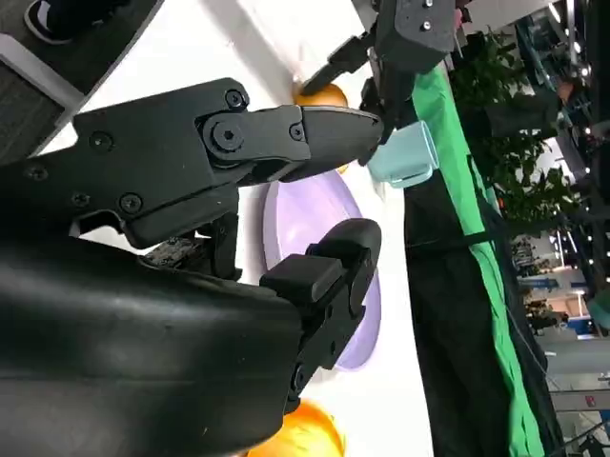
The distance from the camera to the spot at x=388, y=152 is 56 centimeters.
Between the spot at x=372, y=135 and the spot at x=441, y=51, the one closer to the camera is the spot at x=372, y=135.
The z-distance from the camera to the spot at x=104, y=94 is 22 centimeters.
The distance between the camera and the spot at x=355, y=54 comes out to 33 centimeters.
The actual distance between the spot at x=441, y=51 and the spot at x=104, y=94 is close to 23 centimeters.
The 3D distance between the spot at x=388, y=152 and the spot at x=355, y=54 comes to 25 centimeters.
